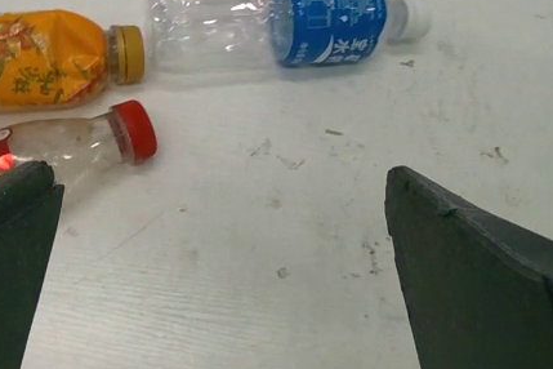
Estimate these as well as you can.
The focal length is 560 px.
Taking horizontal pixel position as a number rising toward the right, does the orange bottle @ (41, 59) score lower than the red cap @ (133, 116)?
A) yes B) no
A
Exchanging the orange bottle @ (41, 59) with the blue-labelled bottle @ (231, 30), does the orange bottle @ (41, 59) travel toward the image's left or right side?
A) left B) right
B
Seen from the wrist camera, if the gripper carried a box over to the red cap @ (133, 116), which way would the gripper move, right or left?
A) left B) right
A
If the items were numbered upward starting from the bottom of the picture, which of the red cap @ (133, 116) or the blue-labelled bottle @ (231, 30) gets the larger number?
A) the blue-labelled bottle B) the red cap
A
